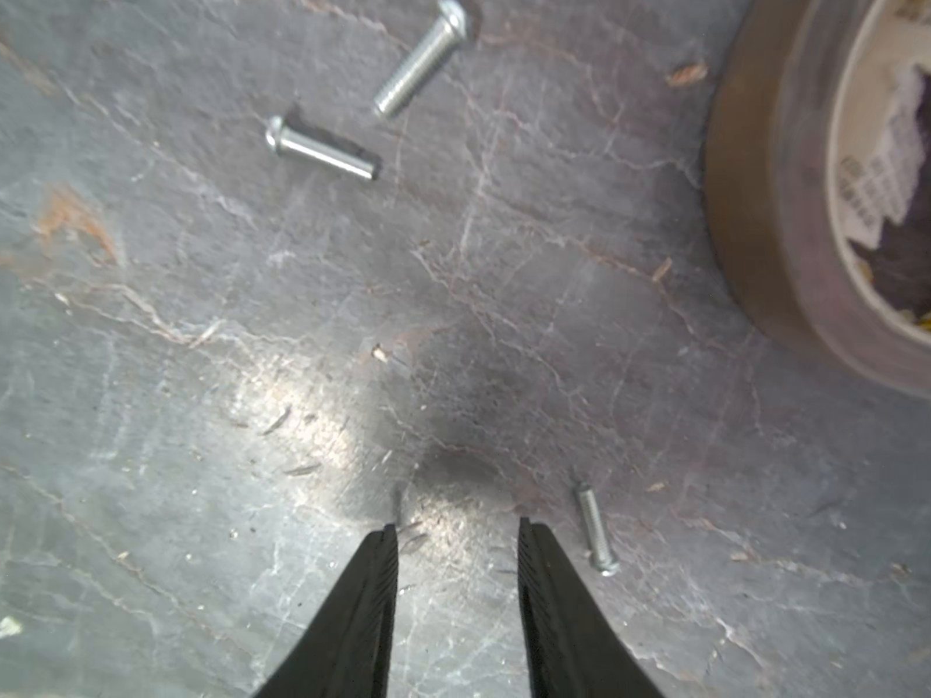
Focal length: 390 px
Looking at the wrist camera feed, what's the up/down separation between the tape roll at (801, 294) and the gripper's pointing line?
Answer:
Up: 6.0cm.
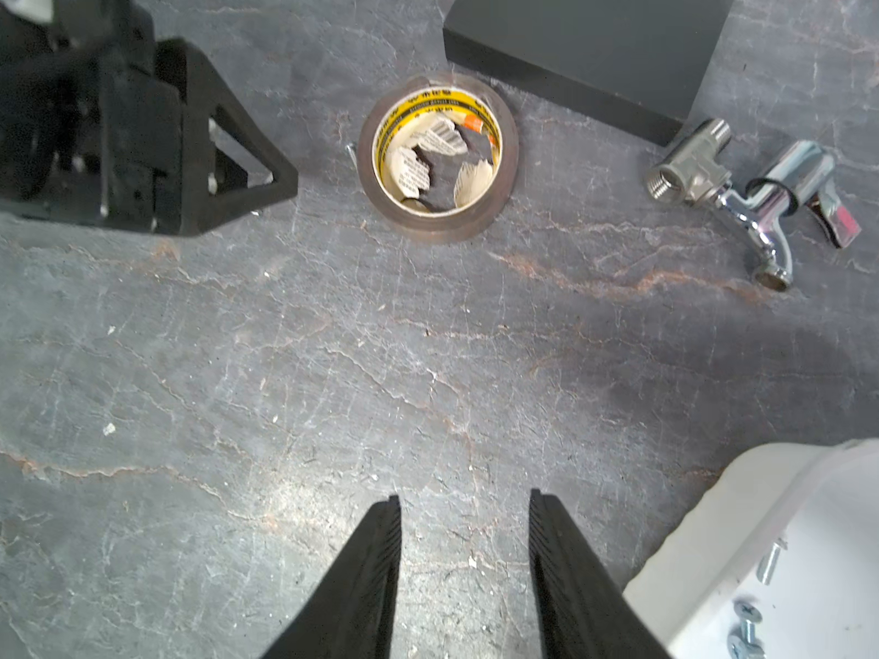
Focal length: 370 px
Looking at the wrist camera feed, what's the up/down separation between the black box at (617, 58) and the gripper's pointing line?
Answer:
Up: 12.0cm.
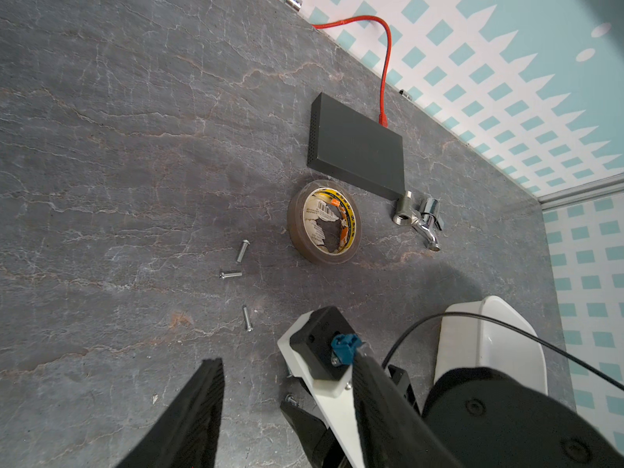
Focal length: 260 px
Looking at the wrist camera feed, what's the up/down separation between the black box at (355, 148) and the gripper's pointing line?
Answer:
Up: 1.5cm.
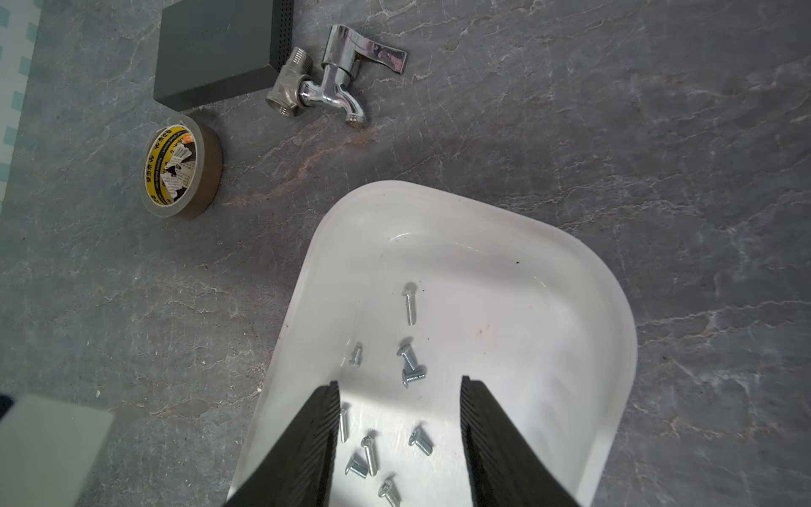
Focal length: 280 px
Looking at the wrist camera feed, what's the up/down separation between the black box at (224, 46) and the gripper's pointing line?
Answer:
Up: 12.5cm.
